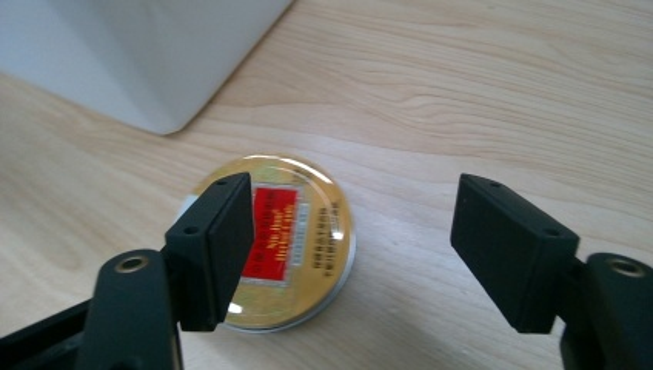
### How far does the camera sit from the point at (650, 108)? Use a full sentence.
The distance between the lens and the point at (650, 108) is 174 mm.

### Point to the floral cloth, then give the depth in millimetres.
No floral cloth in view, so I can't say.

